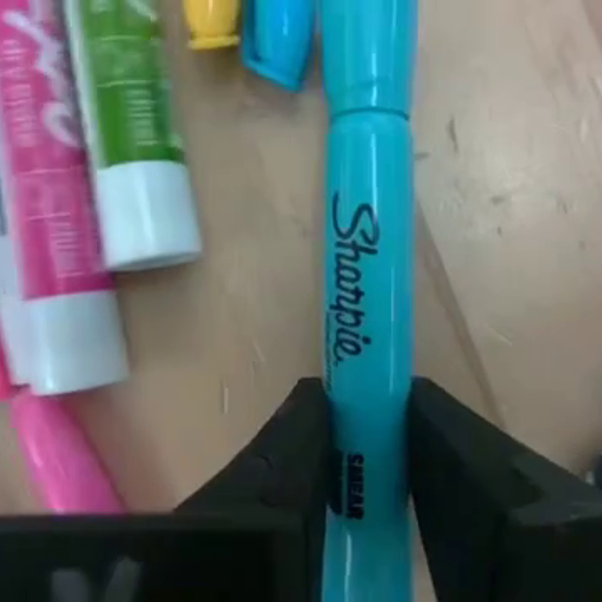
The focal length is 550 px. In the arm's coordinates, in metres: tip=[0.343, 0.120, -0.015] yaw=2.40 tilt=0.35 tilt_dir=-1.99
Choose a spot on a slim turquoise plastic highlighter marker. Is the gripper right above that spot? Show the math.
Slim turquoise plastic highlighter marker: pixel (365, 251)
Spot straight below the gripper: (366, 397)
Gap right in the image ≈ 0.000 m
Gap up in the image ≈ 0.028 m
Image right, in the arm's axes = (cos(yaw), sin(yaw)) = (cos(2.40), sin(2.40)) = (-0.737, 0.675)
Image up, in the arm's axes = (-sin(yaw), cos(yaw)) = (-0.675, -0.737)
Move = gap right × image right + gap up × image up = 0.000 × (-0.737, 0.675) + 0.028 × (-0.675, -0.737) = (-0.019, -0.021) m
New position = tip + move = (0.343, 0.120) + (-0.019, -0.021) = (0.324, 0.099) m
Length of the move = √((-0.019)² + (-0.021)²) = 0.028 m
Lined up (within 0.02 m)? 0.028 ≥ 0.02, so no
